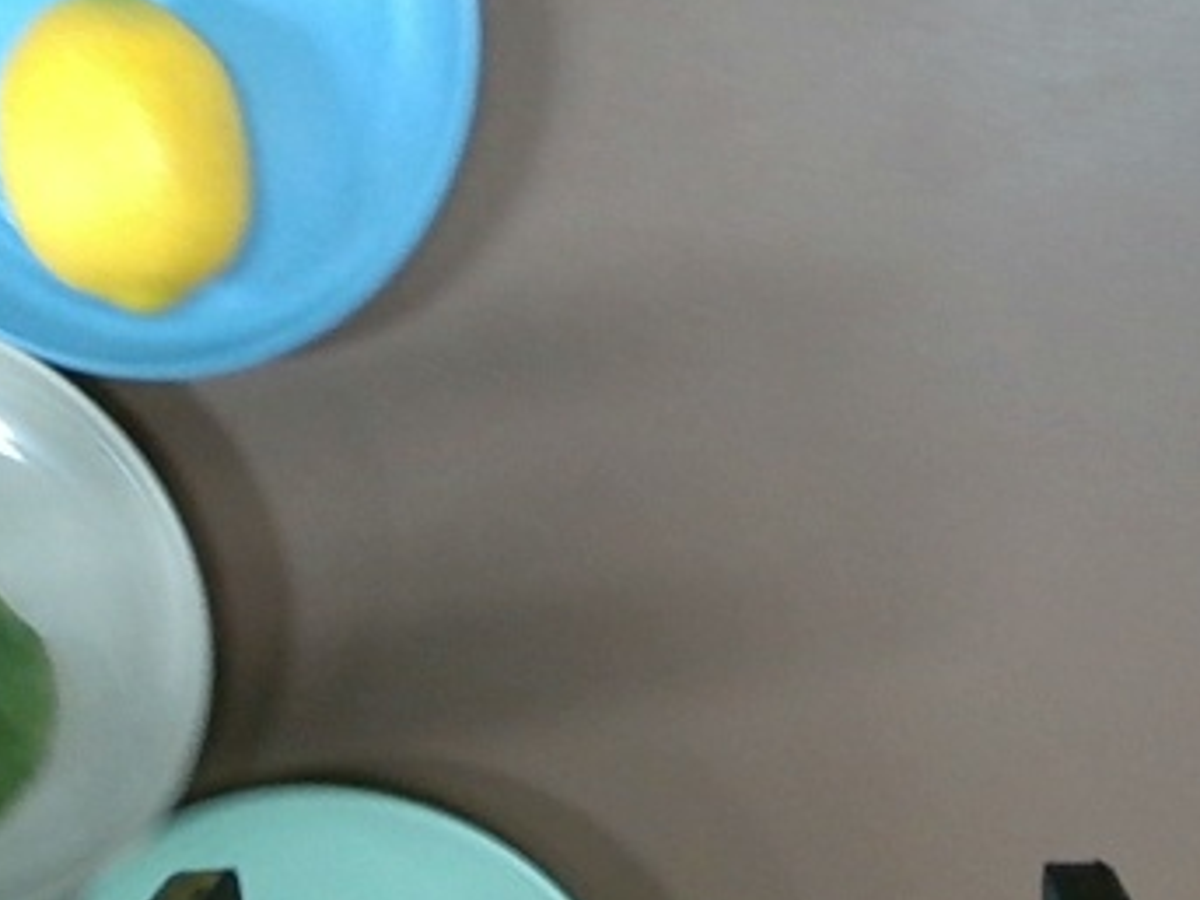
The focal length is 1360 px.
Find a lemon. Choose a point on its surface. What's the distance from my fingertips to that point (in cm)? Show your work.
Where the fingertips would meet: pixel (647, 884), depth ≈ 16.4 cm
Lemon: pixel (124, 166), depth ≈ 34.4 cm
Forward = object depth - fingertip depth = 34.4 - 16.4 = 18.0 cm
Right of the fingertips ≈ -14.5 cm
Down from the fingertips ≈ -11.7 cm
Distance = √(forward² + right² + down²) = √(18.0² + (-14.5)² + (-11.7)²) = 25.9 cm
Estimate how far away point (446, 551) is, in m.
0.423
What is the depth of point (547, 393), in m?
0.413
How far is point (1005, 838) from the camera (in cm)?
42.7
